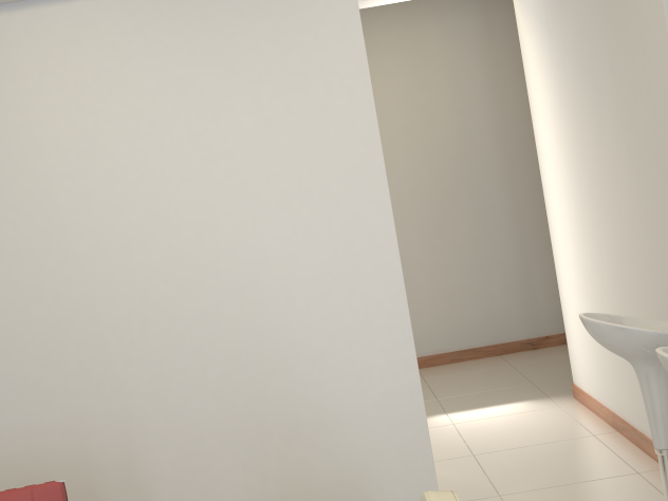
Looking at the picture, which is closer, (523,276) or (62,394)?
(62,394)

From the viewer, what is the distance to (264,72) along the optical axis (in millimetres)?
4339

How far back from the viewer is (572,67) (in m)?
5.14

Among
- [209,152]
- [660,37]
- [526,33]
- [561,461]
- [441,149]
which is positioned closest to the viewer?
[660,37]

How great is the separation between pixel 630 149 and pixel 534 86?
1.59 meters

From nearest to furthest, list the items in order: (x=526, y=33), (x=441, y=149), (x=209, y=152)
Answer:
(x=209, y=152)
(x=526, y=33)
(x=441, y=149)

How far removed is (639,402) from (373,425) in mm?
1520

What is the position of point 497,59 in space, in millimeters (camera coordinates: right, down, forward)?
(1353, -1585, 7805)

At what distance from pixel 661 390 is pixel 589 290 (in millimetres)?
1953

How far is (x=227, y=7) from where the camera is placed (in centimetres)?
431

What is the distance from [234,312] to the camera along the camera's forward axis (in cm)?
441

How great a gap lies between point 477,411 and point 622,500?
1941mm

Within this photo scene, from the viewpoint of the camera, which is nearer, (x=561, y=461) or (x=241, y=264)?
(x=241, y=264)

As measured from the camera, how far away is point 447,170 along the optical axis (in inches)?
309

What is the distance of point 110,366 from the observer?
441 centimetres

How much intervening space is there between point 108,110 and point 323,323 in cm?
142

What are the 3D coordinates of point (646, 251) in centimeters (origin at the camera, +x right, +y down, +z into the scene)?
(148, 0, 453)

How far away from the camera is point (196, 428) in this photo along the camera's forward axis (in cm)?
445

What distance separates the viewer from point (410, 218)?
7.87 m

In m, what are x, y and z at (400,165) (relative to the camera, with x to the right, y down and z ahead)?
(0.55, -0.71, 7.84)

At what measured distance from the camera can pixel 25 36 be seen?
4285mm

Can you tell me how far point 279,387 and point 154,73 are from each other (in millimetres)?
1590
